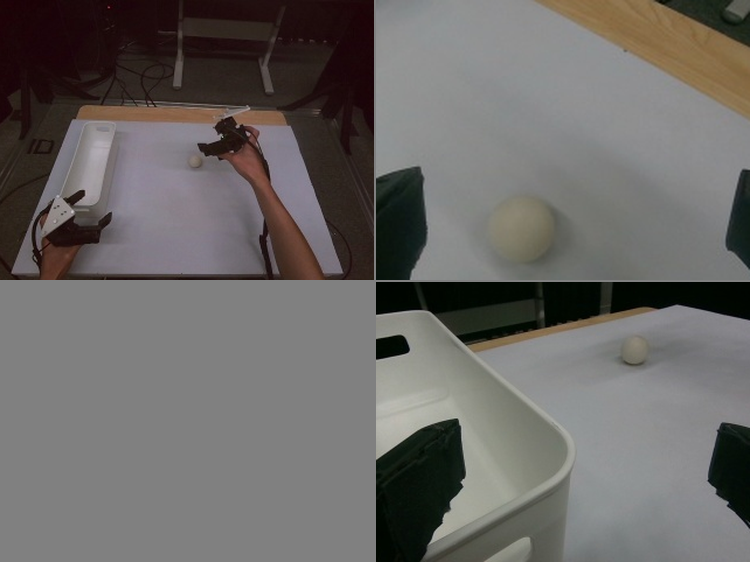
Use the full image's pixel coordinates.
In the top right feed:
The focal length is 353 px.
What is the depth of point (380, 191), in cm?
7.5
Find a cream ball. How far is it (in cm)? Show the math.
Location: (520, 228)
Endpoints: (488, 228), (557, 228)
Apparent span = 557 - 488 = 69 px
Physical span: about 4.1 cm
Distance from the camera = focal length * physical span / apparent span = 353 * 4.1 / 69 = 21.0 cm
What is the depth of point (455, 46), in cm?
31.1
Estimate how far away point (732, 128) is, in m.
0.272
